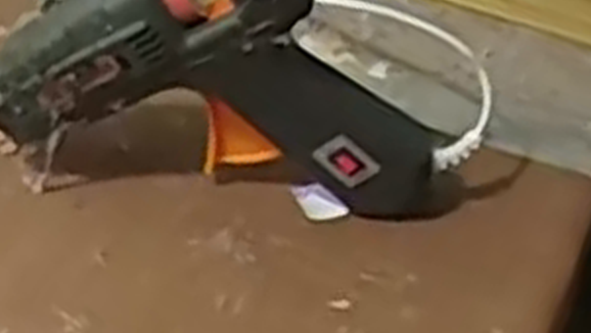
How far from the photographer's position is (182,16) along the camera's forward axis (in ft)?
1.673

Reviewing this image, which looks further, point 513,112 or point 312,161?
point 513,112

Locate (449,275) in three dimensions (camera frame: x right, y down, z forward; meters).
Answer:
(0.066, 0.047, 0.548)

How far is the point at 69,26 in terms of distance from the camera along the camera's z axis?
19.95 inches

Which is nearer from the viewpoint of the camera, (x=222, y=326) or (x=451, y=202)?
(x=222, y=326)

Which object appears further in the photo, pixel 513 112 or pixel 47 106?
pixel 513 112

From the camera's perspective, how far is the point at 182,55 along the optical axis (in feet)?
1.679

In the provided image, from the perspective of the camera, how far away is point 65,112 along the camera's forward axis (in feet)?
1.746

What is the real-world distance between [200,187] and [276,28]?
0.344 feet

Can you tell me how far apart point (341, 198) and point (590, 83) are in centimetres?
17.8

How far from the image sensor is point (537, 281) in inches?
21.24

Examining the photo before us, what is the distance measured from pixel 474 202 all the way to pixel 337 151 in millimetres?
80

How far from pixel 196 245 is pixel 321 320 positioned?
0.067m

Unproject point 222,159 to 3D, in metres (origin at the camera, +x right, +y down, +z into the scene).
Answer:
(-0.034, -0.003, 0.569)

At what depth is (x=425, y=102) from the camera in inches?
25.85

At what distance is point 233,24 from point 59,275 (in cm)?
13.1

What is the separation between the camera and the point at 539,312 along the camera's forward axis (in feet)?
1.748

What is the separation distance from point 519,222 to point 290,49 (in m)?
0.136

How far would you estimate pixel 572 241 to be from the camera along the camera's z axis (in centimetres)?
55.8

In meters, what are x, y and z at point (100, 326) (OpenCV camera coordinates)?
(-0.079, 0.065, 0.503)

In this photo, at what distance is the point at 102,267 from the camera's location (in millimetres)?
525
